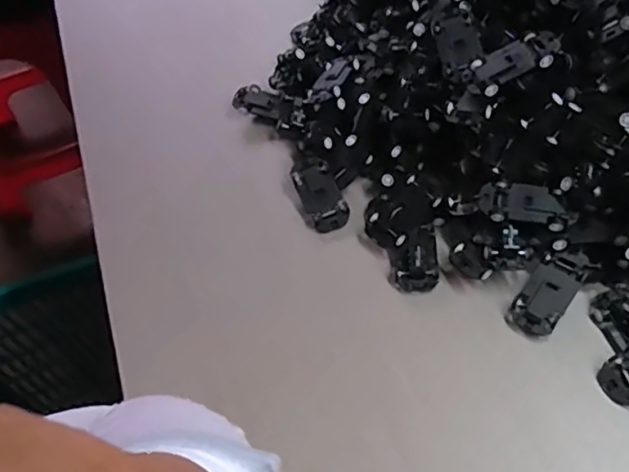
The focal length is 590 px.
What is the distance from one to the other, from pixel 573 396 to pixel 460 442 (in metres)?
0.08

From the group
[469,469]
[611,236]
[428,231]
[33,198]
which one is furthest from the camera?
[33,198]

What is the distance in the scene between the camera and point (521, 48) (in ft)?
1.29

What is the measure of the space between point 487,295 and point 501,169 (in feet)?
0.29

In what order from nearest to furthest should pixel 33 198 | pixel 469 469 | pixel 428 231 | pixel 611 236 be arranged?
pixel 469 469
pixel 611 236
pixel 428 231
pixel 33 198

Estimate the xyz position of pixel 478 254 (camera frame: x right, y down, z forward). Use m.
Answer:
(0.113, 0.013, 0.398)

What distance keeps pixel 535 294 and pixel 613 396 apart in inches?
3.02

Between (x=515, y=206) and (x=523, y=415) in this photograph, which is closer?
(x=523, y=415)

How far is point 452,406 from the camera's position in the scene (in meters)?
0.35

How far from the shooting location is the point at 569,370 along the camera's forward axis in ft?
1.17

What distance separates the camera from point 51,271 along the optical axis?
0.89 meters

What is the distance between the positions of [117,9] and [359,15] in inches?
11.06

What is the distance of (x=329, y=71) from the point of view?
0.51m

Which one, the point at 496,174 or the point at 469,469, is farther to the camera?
the point at 496,174

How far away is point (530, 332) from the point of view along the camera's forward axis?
370 mm

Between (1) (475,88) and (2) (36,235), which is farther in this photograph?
(2) (36,235)

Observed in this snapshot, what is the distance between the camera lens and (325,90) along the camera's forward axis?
487 millimetres

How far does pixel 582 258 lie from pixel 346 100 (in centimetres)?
22.2

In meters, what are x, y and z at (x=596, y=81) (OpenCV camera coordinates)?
(0.190, -0.104, 0.387)

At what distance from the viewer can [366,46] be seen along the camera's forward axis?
0.51 m

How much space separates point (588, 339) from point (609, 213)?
9.0 centimetres

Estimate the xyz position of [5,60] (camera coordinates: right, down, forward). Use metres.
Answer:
(-0.676, -0.384, 1.352)

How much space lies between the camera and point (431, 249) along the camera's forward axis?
0.42m
